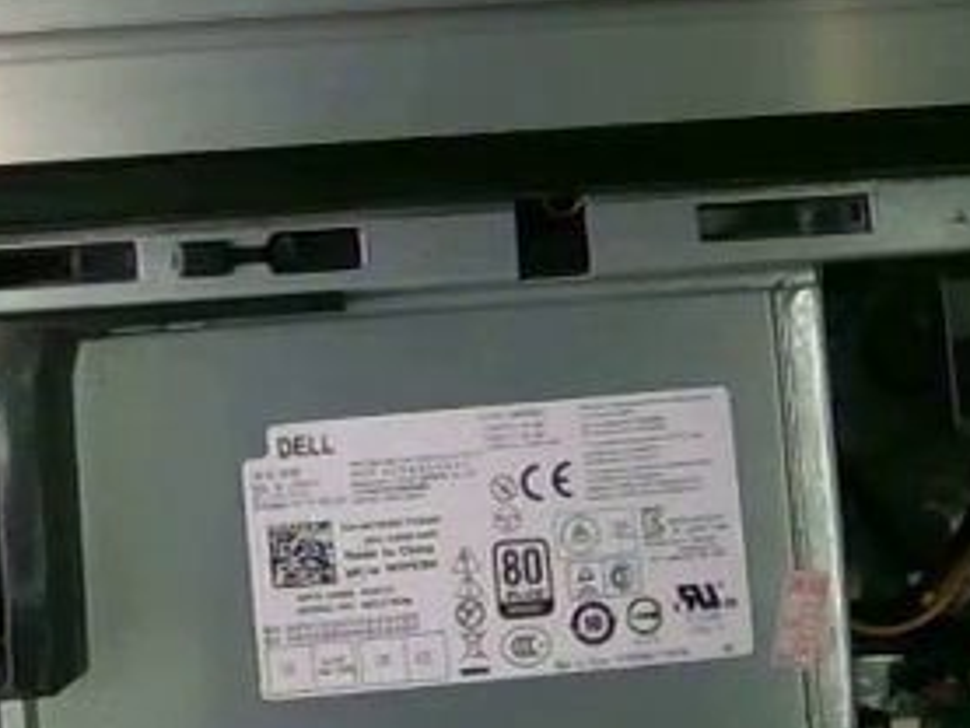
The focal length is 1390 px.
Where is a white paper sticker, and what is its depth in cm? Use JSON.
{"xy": [492, 540], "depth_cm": 21.6}
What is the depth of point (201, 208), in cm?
20.8
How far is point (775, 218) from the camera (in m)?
0.211
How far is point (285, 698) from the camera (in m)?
0.214
